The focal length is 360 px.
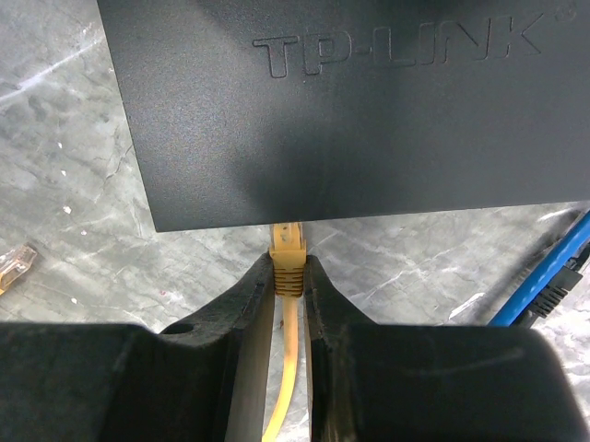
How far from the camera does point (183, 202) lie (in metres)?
0.12

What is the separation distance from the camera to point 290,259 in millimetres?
133

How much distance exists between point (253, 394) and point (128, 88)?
9.0 centimetres

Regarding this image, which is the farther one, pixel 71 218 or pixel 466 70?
pixel 71 218

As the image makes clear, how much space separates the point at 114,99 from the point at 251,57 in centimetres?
6.0

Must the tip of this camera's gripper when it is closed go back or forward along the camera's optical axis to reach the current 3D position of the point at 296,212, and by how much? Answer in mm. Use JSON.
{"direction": "back", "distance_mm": 33}

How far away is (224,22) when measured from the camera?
9.7cm

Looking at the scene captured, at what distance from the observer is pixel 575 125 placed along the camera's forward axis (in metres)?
0.10

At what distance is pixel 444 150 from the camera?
0.346 feet

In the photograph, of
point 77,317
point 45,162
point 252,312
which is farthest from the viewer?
point 77,317

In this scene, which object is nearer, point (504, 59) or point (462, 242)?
point (504, 59)

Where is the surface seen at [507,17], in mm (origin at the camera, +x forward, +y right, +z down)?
(92, 53, -52)

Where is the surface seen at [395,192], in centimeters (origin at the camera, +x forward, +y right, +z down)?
(11.1, 2.9, -0.8)

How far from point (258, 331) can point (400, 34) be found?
85mm

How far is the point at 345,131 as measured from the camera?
105 millimetres

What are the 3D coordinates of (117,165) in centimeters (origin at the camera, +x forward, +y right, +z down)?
(13.7, -7.0, -2.0)

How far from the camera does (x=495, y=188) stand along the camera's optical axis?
11.1 cm

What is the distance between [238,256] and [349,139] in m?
0.07

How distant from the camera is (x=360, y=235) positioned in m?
0.15

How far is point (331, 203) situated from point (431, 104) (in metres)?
0.04

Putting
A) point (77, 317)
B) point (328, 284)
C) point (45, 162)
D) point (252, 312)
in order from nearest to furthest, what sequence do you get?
point (252, 312)
point (328, 284)
point (45, 162)
point (77, 317)

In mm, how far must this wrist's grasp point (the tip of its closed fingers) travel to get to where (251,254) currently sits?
16

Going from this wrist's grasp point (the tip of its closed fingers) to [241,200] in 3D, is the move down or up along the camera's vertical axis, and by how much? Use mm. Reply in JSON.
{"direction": "up", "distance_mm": 24}

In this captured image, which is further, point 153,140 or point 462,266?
point 462,266

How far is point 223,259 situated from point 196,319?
0.07 m

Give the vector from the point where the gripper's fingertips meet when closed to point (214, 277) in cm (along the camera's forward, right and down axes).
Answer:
(0.6, -3.2, 0.7)

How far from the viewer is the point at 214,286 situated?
157 mm
